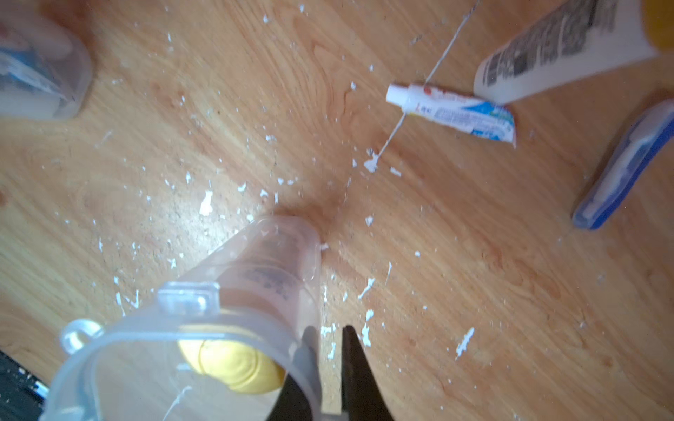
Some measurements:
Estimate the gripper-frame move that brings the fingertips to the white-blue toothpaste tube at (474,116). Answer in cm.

right 10.4 centimetres, up 6.5 centimetres, forward 11.9 centimetres

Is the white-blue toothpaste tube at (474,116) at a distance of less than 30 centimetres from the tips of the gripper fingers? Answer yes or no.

yes

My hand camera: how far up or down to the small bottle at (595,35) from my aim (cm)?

up 10.3 centimetres

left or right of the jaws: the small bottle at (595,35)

right

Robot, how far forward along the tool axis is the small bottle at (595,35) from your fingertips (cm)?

5.8 centimetres

